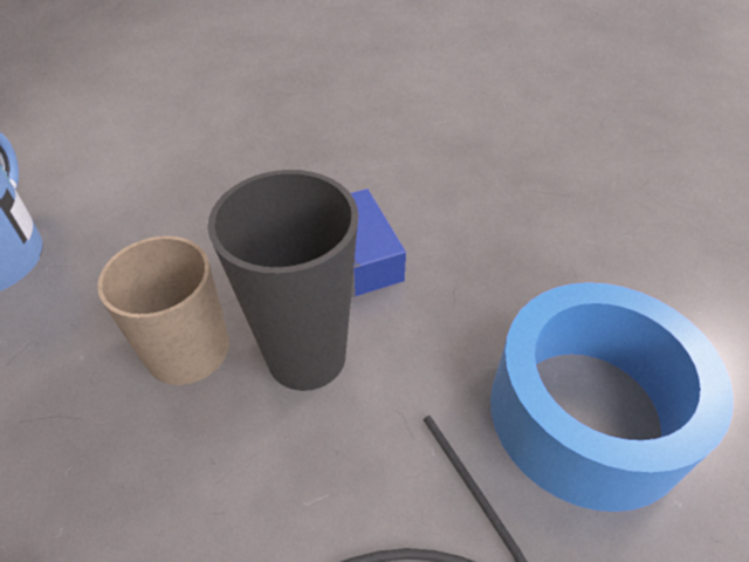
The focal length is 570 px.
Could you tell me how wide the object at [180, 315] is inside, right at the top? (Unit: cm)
5

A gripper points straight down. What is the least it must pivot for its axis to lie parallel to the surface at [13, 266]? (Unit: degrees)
3

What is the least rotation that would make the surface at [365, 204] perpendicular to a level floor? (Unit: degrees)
90

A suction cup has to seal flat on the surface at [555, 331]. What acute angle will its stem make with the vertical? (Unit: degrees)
90

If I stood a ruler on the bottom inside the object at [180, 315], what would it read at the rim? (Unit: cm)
6

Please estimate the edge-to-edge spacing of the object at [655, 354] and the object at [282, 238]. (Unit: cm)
8

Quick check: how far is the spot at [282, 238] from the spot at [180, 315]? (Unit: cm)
6

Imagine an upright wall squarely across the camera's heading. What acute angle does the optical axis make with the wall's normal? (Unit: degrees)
49

